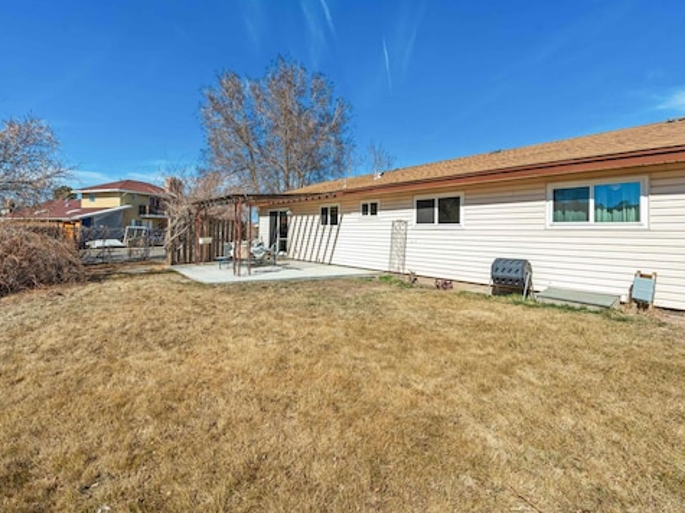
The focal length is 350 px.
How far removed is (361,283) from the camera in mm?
9017

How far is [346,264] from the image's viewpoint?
12.0 metres

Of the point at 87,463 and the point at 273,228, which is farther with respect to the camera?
the point at 273,228

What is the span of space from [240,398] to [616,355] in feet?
13.5

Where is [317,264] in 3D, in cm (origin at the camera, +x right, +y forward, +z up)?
(-92, 1281, -26)

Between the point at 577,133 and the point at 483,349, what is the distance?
8628mm

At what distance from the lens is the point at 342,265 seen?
477 inches

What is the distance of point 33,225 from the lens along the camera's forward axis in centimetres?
822

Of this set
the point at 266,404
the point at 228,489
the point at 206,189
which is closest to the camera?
the point at 228,489

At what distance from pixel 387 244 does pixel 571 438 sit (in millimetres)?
8156

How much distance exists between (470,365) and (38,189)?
41.3ft

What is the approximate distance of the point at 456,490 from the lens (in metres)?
2.03

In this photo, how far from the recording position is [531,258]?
24.3 ft

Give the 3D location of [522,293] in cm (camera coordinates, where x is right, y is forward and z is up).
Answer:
(366, 740, -73)

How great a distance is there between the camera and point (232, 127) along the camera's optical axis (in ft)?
71.5

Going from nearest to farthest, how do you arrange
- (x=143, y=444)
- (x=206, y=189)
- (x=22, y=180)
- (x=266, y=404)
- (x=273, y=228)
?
(x=143, y=444) < (x=266, y=404) < (x=22, y=180) < (x=273, y=228) < (x=206, y=189)

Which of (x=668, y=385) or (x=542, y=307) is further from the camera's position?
(x=542, y=307)

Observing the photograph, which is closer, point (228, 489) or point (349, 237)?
point (228, 489)

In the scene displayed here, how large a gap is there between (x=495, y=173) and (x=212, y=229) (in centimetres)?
1043

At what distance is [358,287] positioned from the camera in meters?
8.40

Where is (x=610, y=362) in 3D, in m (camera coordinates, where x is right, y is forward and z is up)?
(2.86, 3.96, -1.12)

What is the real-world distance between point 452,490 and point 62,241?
34.3 feet

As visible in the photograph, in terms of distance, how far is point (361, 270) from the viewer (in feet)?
36.7
